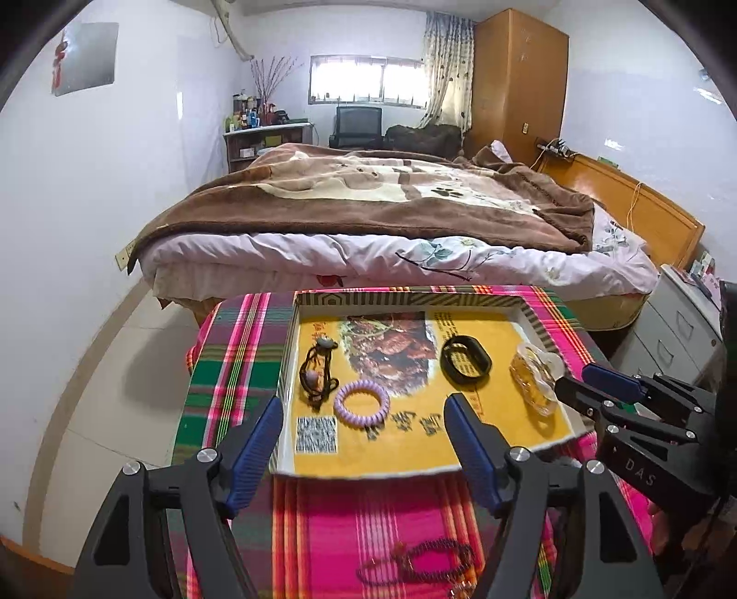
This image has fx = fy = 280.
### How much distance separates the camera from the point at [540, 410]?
around 26.2 centimetres

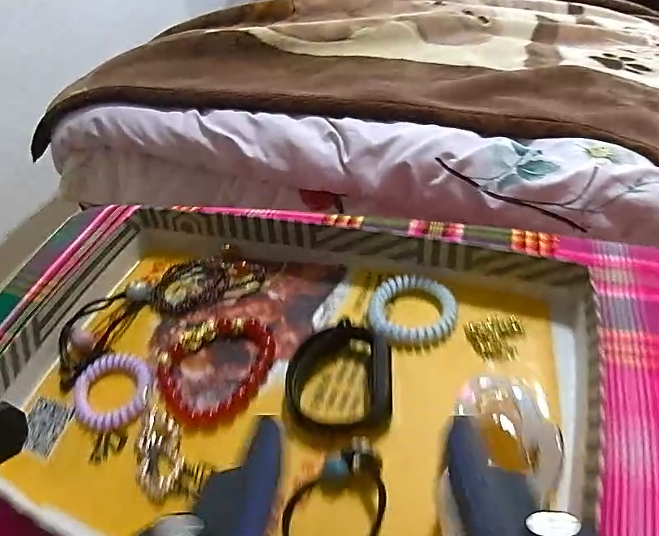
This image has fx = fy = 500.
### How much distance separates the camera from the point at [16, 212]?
around 131.5 centimetres

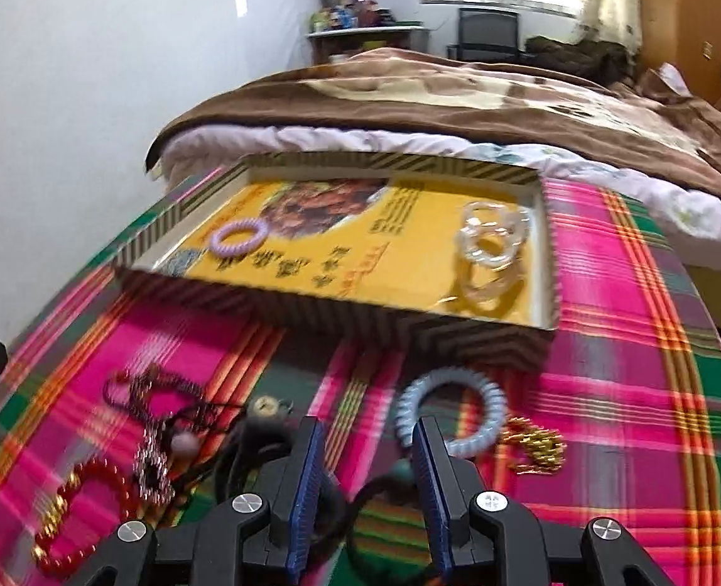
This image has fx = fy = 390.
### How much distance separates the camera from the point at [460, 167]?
around 36.3 centimetres

